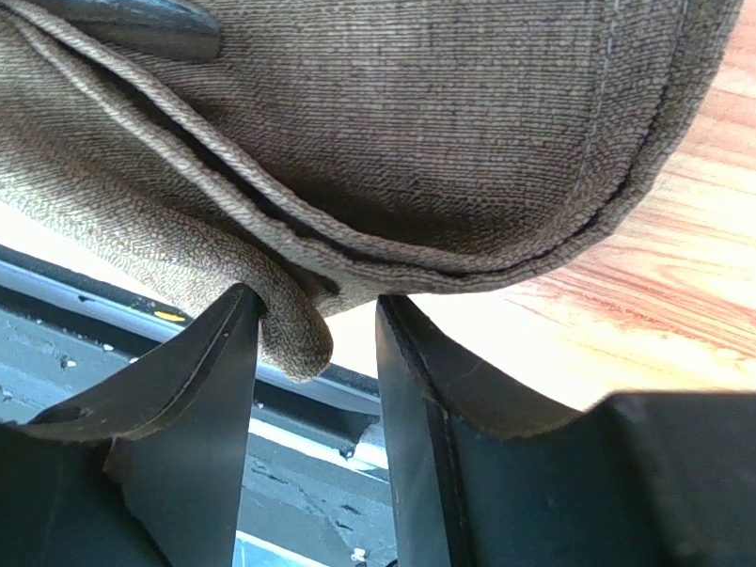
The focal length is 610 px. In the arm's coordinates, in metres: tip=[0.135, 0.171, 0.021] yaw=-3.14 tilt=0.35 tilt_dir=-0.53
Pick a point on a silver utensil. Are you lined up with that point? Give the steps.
Silver utensil: at (99, 0)
Going straight down, the gripper lands at: (316, 296)
Gap right in the picture ≈ -0.047 m
Gap up in the picture ≈ 0.067 m
Picture right, in the arm's axes = (cos(yaw), sin(yaw)) = (cos(-3.14), sin(-3.14)) = (-1.000, -0.002)
Picture up, in the arm's axes = (-sin(yaw), cos(yaw)) = (0.002, -1.000)
Move = gap right * picture right + gap up * picture up = -0.047 * (-1.000, -0.002) + 0.067 * (0.002, -1.000) = (0.047, -0.067) m
New position = tip + move = (0.135, 0.171) + (0.047, -0.067) = (0.182, 0.104) m
Distance to move = sqrt(0.047^2 + (-0.067)^2) = 0.082 m
Lined up (within 0.02 m)? 0.082 >= 0.02, so no
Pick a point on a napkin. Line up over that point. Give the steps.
Napkin: at (402, 59)
Going straight down, the gripper lands at: (316, 296)
Gap right in the picture ≈ 0.015 m
Gap up in the picture ≈ 0.061 m
Picture right, in the arm's axes = (cos(yaw), sin(yaw)) = (cos(-3.14), sin(-3.14)) = (-1.000, -0.002)
Picture up, in the arm's axes = (-sin(yaw), cos(yaw)) = (0.002, -1.000)
Move = gap right * picture right + gap up * picture up = 0.015 * (-1.000, -0.002) + 0.061 * (0.002, -1.000) = (-0.015, -0.061) m
New position = tip + move = (0.135, 0.171) + (-0.015, -0.061) = (0.120, 0.110) m
Distance to move = sqrt((-0.015)^2 + (-0.061)^2) = 0.063 m
Lined up before the move (within 0.02 m)? 0.063 >= 0.02, so no
